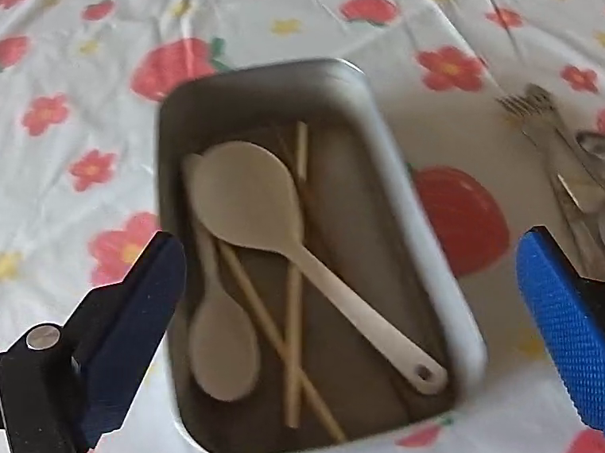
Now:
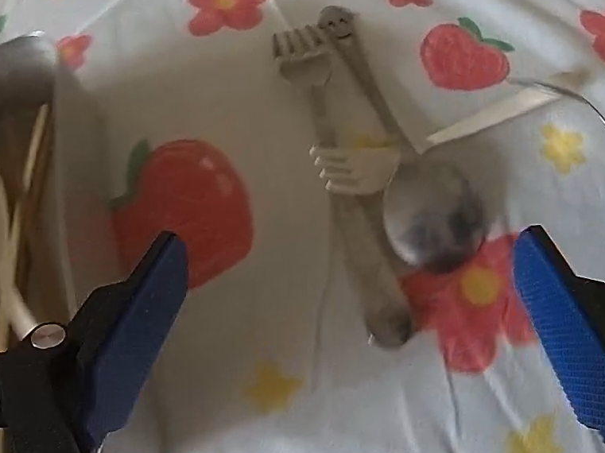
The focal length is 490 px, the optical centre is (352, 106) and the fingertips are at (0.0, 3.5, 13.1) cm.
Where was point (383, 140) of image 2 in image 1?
[588, 180]
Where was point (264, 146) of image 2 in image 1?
[508, 177]
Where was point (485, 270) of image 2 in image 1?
out of view
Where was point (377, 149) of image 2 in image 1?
[585, 186]
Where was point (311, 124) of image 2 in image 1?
[541, 165]
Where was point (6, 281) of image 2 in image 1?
[313, 269]
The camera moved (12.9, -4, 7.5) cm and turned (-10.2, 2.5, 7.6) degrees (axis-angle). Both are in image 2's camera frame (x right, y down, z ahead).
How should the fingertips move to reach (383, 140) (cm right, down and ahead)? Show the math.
Same point in image 1: (588, 180)
Lens distortion: too large to triangulate
Depth by eye ≈ 23.0 cm
Right of the camera = (x - centre x) × depth / focal length = (383 - 352) × 23.0 / 490 = 1.5 cm
Down from the camera = (y - centre y) × depth / focal length = (140 - 106) × 23.0 / 490 = 1.6 cm
From the fingertips = (right, down, depth) - fingertips = (1.5, 1.6, 23.0) - (0.0, 3.5, 13.1) = (1.5, -1.9, 9.9) cm
Would the fingertips close on that exact spot? no
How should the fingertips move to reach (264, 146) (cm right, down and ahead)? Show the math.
Same point in image 1: (508, 177)
Lens distortion: small
Without the rotation = (508, 177) rotated by (10.2, -2.5, -7.6) degrees = (486, 70)
Parallax in x = 486 - 264 = 222 px
Pixels from centre = 486 - 352 = 134 px
Depth = (focal length × move right - pixels from centre × move ahead) / parallax = (490 × 12.9 - 134 × 7.5) / 222 = (6321 - 1005) / 222 = 5316 / 222 = 23.9 cm
Right of the camera = (x - centre x) × depth / focal length = (264 - 352) × 23.9 / 490 = -4.3 cm
Down from the camera = (y - centre y) × depth / focal length = (146 - 106) × 23.9 / 490 = 2.0 cm
From the fingertips = (right, down, depth) - fingertips = (-4.3, 2.0, 23.9) - (0.0, 3.5, 13.1) = (-4.3, -1.5, 10.8) cm
Would the fingertips close on that exact spot? no
